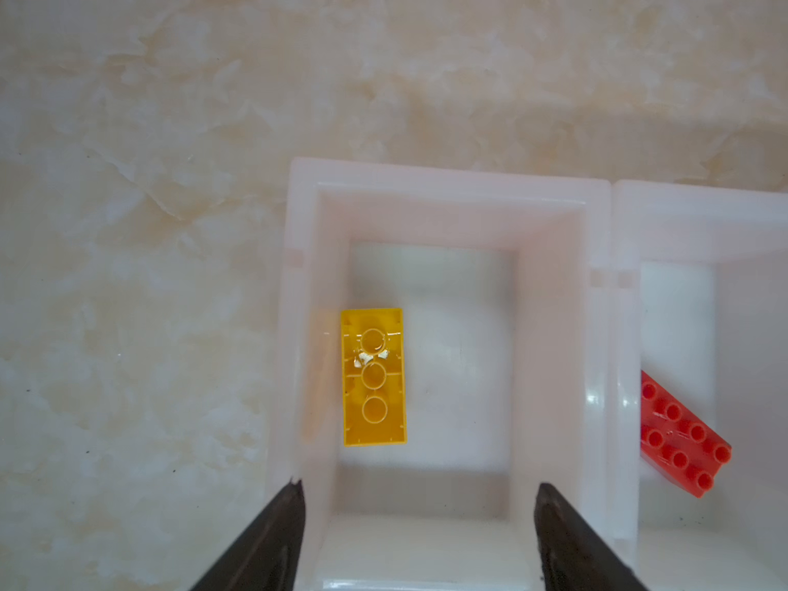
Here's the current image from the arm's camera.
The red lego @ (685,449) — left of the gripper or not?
no
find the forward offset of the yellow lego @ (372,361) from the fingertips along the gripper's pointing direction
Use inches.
About 3.3 inches.
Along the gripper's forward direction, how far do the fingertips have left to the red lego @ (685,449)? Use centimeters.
The red lego @ (685,449): 6.7 centimeters.
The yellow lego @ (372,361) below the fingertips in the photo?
No.
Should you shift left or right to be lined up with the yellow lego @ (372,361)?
Left for the yellow lego @ (372,361).
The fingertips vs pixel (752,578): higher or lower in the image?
The fingertips are higher in the image.
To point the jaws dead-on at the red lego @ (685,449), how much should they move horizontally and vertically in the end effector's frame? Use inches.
Shift 5.5 inches to the right and 2.3 inches down.
